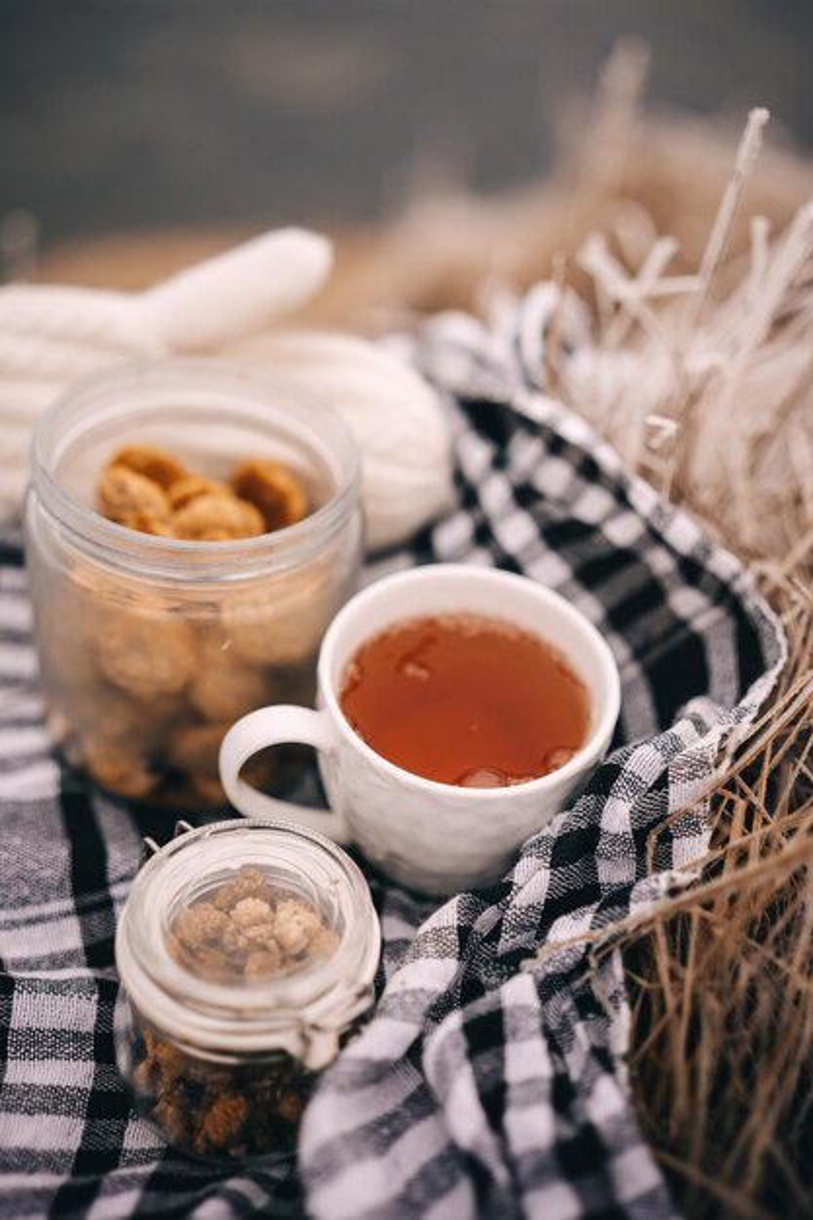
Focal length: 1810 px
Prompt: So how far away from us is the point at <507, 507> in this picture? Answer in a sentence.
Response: The camera sees the point at <507, 507> at a depth of 66.0 centimetres.

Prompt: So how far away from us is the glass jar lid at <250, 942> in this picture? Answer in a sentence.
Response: The camera sees the glass jar lid at <250, 942> at a depth of 49.6 centimetres.

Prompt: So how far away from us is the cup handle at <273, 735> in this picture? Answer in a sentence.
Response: The camera sees the cup handle at <273, 735> at a depth of 53.8 centimetres.

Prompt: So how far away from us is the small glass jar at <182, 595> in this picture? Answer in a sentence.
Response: The camera sees the small glass jar at <182, 595> at a depth of 54.6 centimetres.

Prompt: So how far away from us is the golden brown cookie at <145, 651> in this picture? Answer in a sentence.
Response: The camera sees the golden brown cookie at <145, 651> at a depth of 55.1 centimetres.

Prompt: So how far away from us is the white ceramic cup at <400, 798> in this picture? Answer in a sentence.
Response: The camera sees the white ceramic cup at <400, 798> at a depth of 52.9 centimetres.

